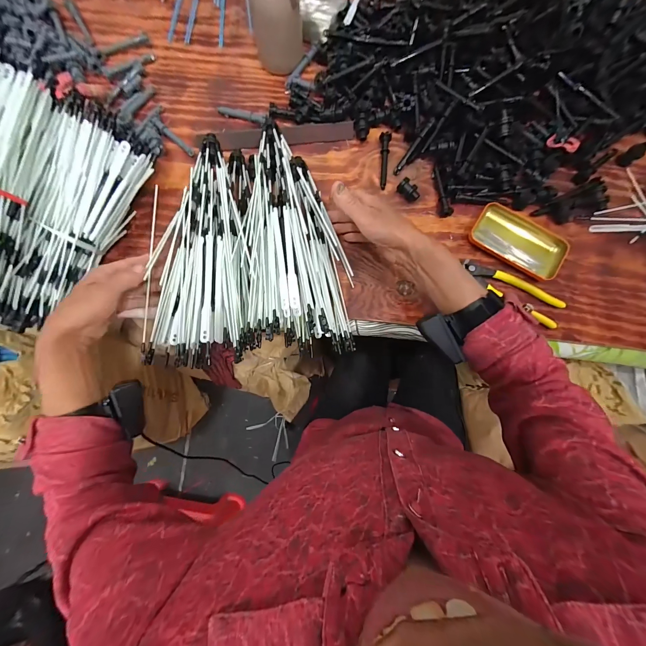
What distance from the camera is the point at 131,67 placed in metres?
0.506

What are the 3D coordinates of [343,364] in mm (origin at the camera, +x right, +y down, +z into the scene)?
(47, 95, 632)

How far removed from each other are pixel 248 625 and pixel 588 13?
0.900 m

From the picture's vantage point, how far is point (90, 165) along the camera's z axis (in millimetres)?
382

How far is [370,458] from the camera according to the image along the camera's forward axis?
27.8 centimetres

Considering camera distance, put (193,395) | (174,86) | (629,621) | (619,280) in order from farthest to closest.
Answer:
(193,395), (174,86), (619,280), (629,621)

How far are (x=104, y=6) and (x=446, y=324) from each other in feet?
2.863

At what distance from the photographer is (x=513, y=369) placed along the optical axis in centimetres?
31.2

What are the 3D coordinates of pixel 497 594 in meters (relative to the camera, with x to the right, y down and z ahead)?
(0.090, 0.141, 0.144)

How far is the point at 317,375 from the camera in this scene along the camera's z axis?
1.068 m

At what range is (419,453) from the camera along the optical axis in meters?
0.280

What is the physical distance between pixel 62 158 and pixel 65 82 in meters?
0.249

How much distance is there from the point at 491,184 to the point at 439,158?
9.8 centimetres

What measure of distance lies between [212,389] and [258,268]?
0.905 metres

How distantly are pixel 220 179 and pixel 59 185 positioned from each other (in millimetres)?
212

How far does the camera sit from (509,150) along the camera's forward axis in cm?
45.9

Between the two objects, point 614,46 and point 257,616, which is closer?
point 257,616

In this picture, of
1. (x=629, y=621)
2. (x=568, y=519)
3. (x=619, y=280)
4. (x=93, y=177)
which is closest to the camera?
(x=629, y=621)

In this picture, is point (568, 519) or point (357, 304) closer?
point (568, 519)

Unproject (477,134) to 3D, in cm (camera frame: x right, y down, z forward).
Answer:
(25.7, -31.2, 46.1)

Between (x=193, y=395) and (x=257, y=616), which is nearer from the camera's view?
(x=257, y=616)

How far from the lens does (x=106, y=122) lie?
37.9 centimetres

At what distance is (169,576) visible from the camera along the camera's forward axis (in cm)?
21.2
